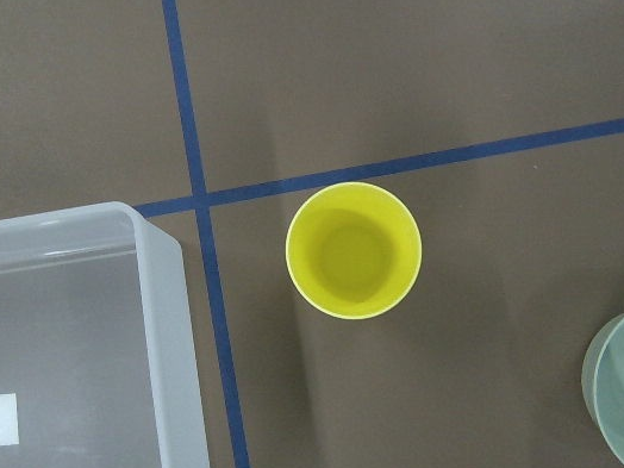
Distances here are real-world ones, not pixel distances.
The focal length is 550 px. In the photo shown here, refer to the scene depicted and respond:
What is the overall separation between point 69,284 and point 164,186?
0.10 m

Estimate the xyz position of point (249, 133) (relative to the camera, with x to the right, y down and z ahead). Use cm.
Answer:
(-4.5, -7.3, 40.6)

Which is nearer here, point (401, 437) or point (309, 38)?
point (401, 437)

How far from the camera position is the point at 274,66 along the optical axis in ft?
1.34

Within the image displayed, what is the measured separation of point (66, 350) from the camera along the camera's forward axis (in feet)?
1.31

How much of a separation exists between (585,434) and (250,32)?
14.65 inches

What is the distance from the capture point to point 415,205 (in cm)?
39.4

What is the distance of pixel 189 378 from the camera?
0.37 meters

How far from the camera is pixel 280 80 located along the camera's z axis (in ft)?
1.34

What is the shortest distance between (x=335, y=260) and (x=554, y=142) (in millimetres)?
178

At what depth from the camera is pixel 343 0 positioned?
1.343 feet

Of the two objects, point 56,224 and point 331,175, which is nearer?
point 56,224

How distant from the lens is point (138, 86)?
414mm

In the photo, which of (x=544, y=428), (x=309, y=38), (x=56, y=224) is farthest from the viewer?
(x=309, y=38)

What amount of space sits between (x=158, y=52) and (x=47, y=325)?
0.21 metres

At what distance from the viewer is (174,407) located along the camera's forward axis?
320 mm

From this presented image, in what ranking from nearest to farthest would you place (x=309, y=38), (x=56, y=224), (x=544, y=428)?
(x=56, y=224) < (x=544, y=428) < (x=309, y=38)

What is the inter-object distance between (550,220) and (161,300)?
268 mm

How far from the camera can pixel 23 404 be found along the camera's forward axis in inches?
15.68

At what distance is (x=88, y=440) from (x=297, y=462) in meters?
0.15

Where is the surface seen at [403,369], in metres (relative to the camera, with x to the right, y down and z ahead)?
(0.064, 0.095, 0.385)

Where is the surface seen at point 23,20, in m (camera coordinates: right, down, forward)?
(-0.216, -0.160, 0.424)

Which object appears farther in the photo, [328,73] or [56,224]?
[328,73]
